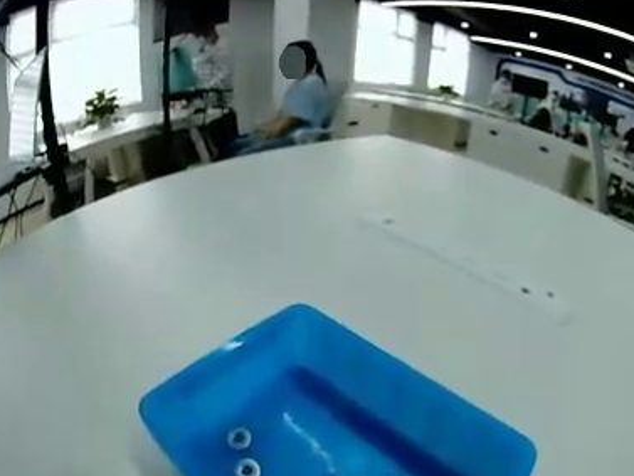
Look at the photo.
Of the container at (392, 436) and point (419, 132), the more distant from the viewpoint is point (419, 132).
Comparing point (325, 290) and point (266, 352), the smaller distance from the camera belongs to point (266, 352).
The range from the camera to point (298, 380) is 223 millimeters.
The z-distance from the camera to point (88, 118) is 2566 millimeters.
